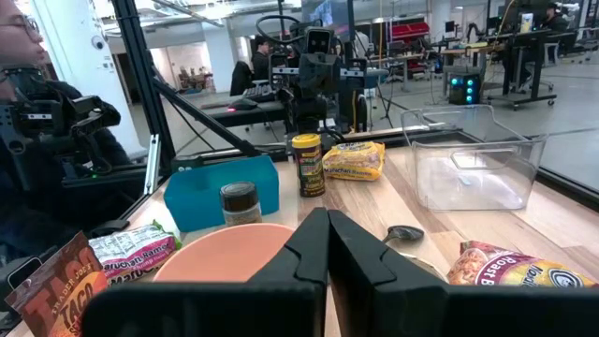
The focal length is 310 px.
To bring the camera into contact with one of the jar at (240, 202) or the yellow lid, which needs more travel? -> the yellow lid
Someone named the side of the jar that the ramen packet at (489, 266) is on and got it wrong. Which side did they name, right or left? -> left
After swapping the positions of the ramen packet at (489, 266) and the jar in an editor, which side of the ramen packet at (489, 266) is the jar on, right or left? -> right
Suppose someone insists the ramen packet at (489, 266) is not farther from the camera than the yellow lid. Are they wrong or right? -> right
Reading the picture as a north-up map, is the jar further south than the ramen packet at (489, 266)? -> no
